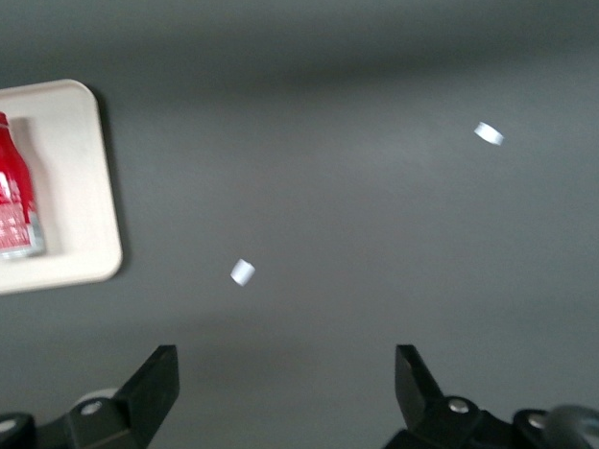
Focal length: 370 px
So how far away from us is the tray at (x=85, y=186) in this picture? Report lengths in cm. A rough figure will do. 51 centimetres
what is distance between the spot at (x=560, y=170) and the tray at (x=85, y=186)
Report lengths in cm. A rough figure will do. 64 centimetres
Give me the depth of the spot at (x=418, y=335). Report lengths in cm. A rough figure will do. 50 centimetres
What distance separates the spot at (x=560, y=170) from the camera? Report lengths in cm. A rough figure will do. 49 centimetres
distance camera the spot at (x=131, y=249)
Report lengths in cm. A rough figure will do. 51 centimetres
